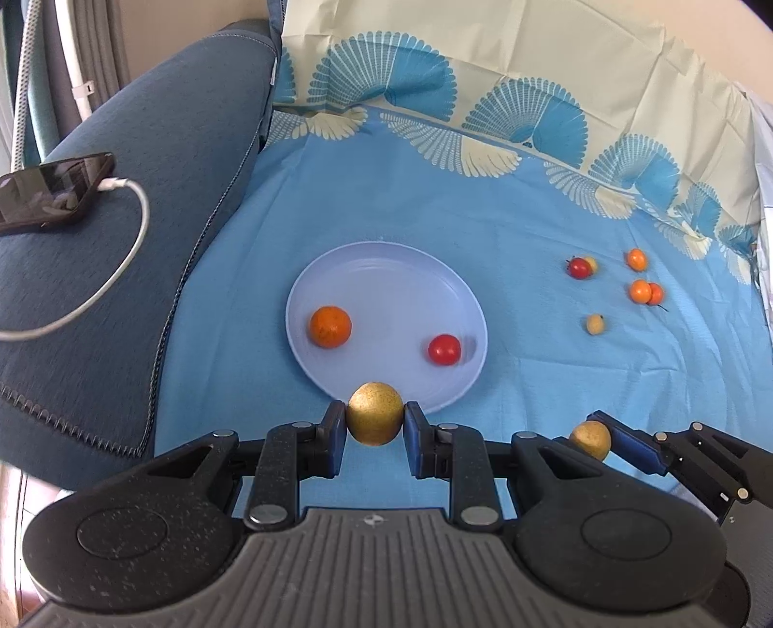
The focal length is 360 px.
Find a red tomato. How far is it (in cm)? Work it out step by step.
Pixel: (445, 349)
Edge pixels: (427, 350), (462, 350)
Size in the image = 462 - 427 = 35 px
True size ~ 3.3 cm
Distance from the camera = focal length * true size / size in the image = 360 * 3.3 / 35 = 33.9 cm
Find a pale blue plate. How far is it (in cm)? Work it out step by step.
Pixel: (386, 285)
Edge pixels: (285, 310), (488, 338)
Size in the image = sqrt((488 - 285)**2 + (338 - 310)**2) = 205 px
True size ~ 19.2 cm
Distance from the camera = focal length * true size / size in the image = 360 * 19.2 / 205 = 33.7 cm
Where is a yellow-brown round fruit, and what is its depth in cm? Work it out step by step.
Pixel: (374, 420)
Edge pixels: (375, 382), (375, 446)
Size in the image = 446 - 382 = 64 px
True size ~ 2.5 cm
Distance from the camera = focal length * true size / size in the image = 360 * 2.5 / 64 = 14.1 cm
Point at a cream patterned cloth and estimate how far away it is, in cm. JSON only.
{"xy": [531, 72], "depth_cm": 47.0}
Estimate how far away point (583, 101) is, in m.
0.498
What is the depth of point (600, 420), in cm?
16.5
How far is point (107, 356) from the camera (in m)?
0.186
